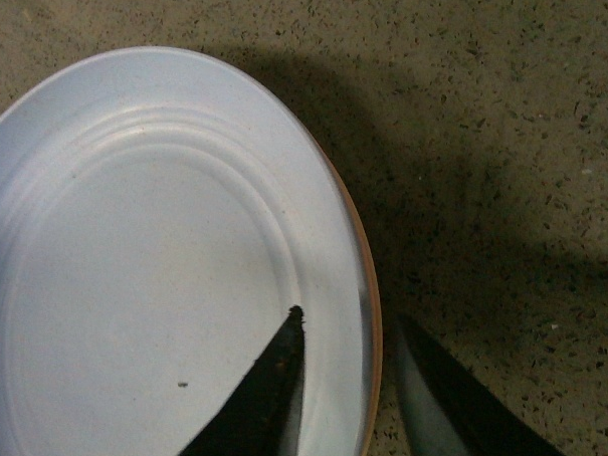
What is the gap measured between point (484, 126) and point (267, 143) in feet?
0.266

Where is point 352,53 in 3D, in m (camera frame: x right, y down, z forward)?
(0.021, -0.077, 0.177)

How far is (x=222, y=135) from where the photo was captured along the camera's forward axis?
0.537ft

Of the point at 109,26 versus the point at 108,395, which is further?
the point at 109,26

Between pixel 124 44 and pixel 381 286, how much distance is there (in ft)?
0.665

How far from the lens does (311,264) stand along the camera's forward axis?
14.3cm

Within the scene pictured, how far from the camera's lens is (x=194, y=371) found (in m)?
0.153

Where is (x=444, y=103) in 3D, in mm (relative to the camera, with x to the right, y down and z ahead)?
(55, -49, 156)

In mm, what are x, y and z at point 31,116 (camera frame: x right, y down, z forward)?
(-129, -53, 190)

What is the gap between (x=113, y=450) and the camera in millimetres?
158

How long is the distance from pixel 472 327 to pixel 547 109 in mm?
82

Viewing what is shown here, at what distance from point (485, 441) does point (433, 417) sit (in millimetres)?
15

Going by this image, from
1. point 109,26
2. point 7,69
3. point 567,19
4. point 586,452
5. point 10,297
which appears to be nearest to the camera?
point 586,452

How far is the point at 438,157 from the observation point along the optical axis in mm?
152

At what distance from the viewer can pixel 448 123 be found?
0.154 meters

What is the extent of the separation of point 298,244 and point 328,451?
68 millimetres

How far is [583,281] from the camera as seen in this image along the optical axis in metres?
0.126

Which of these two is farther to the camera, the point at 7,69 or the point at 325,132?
the point at 7,69

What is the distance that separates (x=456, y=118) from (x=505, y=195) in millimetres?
36

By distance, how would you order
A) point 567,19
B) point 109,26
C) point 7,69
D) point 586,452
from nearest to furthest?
point 586,452
point 567,19
point 109,26
point 7,69

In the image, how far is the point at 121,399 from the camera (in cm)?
16.1

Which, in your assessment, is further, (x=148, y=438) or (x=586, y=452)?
(x=148, y=438)

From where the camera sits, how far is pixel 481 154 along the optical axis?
0.482 ft
